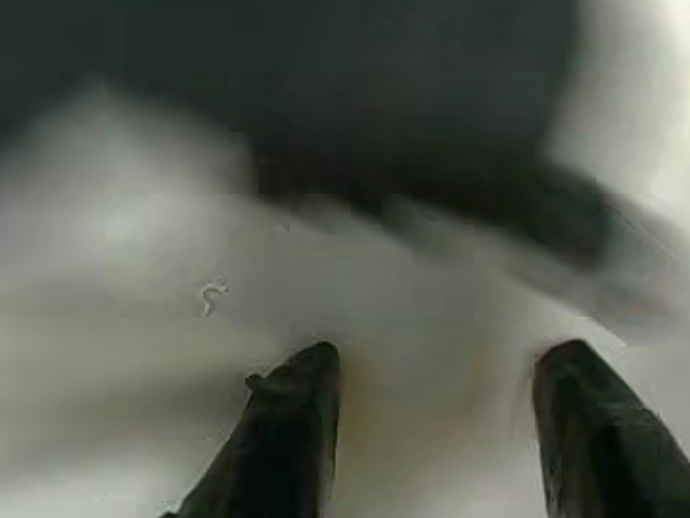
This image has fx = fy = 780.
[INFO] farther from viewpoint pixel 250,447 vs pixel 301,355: pixel 301,355
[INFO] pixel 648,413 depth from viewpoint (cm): 9
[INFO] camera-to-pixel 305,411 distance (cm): 9
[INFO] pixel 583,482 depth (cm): 8
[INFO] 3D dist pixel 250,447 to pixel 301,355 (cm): 2
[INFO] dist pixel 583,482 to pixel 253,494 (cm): 3
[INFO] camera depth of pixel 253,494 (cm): 7
